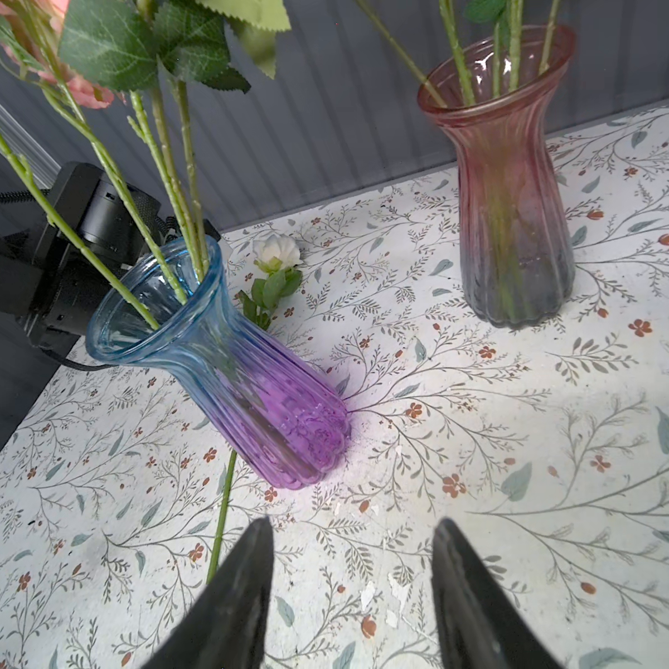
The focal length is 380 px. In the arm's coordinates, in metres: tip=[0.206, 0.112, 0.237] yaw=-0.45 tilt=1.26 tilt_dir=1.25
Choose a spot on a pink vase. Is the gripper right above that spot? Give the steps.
Pink vase: at (518, 268)
Going straight down, the gripper lands at: (482, 642)
Offset right in the picture ≈ 0.097 m
Offset up in the picture ≈ 0.220 m
Picture right, in the arm's axes = (cos(yaw), sin(yaw)) = (cos(-0.45), sin(-0.45)) = (0.900, -0.435)
Picture up, in the arm's axes = (-sin(yaw), cos(yaw)) = (0.435, 0.900)
Move = offset right · picture right + offset up · picture up = 0.097 · (0.900, -0.435) + 0.220 · (0.435, 0.900) = (0.183, 0.156) m
Goal = tip + move = (0.206, 0.112) + (0.183, 0.156) = (0.389, 0.268) m
Distance to move = √(0.183² + 0.156²) = 0.240 m
Lined up (within 0.02 m)? 0.240 ≥ 0.02, so no
